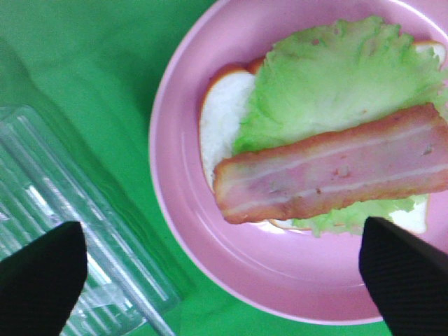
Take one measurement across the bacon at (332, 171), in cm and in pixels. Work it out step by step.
Real span ≈ 4.2 cm
Opposite edges: (325, 134), (340, 208)
Span in pixels = √((340 - 325)² + (208 - 134)²) = 76 px
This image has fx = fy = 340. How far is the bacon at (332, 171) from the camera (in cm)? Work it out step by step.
Distance = focal length × real span / span in pixels = 340 × 4.2 / 76 = 18.8 cm
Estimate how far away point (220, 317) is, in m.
0.254
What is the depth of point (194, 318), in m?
0.255
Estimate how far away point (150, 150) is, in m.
0.193
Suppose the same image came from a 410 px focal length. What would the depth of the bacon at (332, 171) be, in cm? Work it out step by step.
Distance = focal length × real span / span in pixels = 410 × 4.2 / 76 = 22.7 cm
